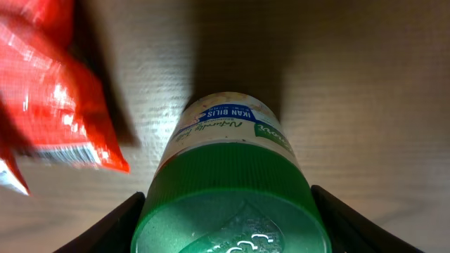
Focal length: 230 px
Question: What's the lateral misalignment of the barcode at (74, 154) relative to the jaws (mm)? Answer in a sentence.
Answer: Centering the tool tip on the barcode at (74, 154) calls for a sideways translation of 81 millimetres to the left.

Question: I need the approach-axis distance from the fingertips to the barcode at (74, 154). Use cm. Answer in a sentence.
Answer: Along the tool axis, the barcode at (74, 154) sits beyond the tool tip by 3.3 centimetres.

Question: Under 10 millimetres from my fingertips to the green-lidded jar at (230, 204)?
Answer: no

